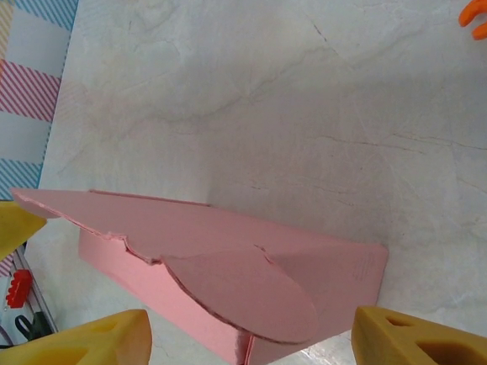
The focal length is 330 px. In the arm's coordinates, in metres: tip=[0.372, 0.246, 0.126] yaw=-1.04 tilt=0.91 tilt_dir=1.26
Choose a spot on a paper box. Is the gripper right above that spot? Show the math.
Paper box: at (308, 277)
Spot straight below the gripper: (369, 297)
Offset right in the picture ≈ -0.002 m
Offset up in the picture ≈ 0.012 m
Picture right, in the arm's axes = (cos(yaw), sin(yaw)) = (cos(-1.04), sin(-1.04)) = (0.506, -0.862)
Picture up, in the arm's axes = (-sin(yaw), cos(yaw)) = (0.862, 0.506)
Move = offset right * picture right + offset up * picture up = -0.002 * (0.506, -0.862) + 0.012 * (0.862, 0.506) = (0.009, 0.008) m
New position = tip + move = (0.372, 0.246) + (0.009, 0.008) = (0.381, 0.254) m
Distance to move = sqrt(0.009^2 + 0.008^2) = 0.012 m
Lined up (within 0.02 m)? 0.012 < 0.02, so yes
